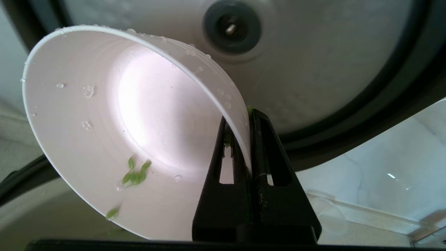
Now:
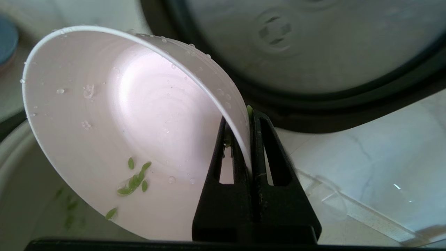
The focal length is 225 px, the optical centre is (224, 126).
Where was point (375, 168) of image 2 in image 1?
[364, 170]
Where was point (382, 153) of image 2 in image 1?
[365, 154]
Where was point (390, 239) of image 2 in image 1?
[397, 234]
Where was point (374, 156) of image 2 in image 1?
[359, 159]
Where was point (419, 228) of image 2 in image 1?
[423, 216]
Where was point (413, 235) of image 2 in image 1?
[418, 225]
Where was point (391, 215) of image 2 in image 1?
[391, 211]
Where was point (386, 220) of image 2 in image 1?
[388, 216]
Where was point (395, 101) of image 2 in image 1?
[356, 136]
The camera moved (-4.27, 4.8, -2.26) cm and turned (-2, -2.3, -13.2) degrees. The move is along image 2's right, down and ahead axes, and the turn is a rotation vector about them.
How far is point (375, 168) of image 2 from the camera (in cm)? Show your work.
Match in image 1: (364, 170)
Lens distortion: small
With the camera's turn undone = (364, 170) rotated by (2, 2.3, 13.2) degrees = (362, 195)
Parallax in y = 195 - 168 = 27 px
Pixels from centre = 195 - 126 = 69 px
Depth = (focal length * move down - pixels from centre * move ahead) / parallax = (225 * 4.8 - 69 * (-2.26)) / 27 = (1080 - (-155.94)) / 27 = 1235.94 / 27 = 45.8 cm
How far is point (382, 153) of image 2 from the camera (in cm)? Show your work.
Match in image 1: (365, 154)
Lens distortion: small
With the camera's turn undone = (365, 154) rotated by (2, 2.3, 13.2) degrees = (367, 180)
Parallax in y = 180 - 153 = 27 px
Pixels from centre = 180 - 126 = 54 px
Depth = (focal length * move down - pixels from centre * move ahead) / parallax = (225 * 4.8 - 54 * (-2.26)) / 27 = (1080 - (-122.04)) / 27 = 1202.04 / 27 = 44.5 cm
